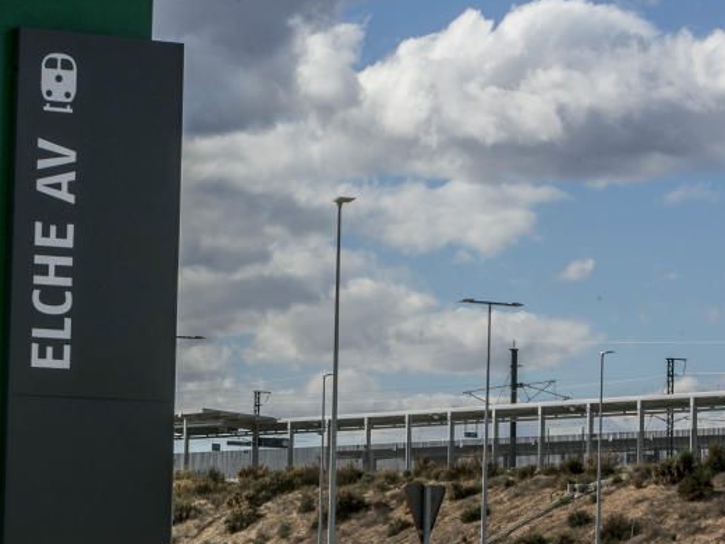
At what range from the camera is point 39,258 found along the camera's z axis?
2009 cm

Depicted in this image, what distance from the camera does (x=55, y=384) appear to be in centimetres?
2000

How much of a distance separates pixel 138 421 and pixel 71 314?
137cm

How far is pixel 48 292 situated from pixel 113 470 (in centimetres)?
204

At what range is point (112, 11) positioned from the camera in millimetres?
20964

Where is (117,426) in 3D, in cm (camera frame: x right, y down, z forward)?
(-264, 166, 2022)

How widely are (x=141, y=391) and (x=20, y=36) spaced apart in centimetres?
408

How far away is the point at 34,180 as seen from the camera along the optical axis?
66.4 feet

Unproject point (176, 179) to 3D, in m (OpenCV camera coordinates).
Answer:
(-2.07, -1.03, 20.88)

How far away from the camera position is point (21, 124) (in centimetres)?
2028

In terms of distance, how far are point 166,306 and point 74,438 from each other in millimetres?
1786

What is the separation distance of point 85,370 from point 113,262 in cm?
121

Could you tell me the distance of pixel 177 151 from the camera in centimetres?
2093

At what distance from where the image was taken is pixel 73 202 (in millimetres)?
20343

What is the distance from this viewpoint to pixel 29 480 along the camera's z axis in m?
19.8

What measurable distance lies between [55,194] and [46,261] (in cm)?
74

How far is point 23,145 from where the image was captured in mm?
20257

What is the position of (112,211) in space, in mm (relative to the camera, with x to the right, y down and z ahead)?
(-2728, -662, 20481)
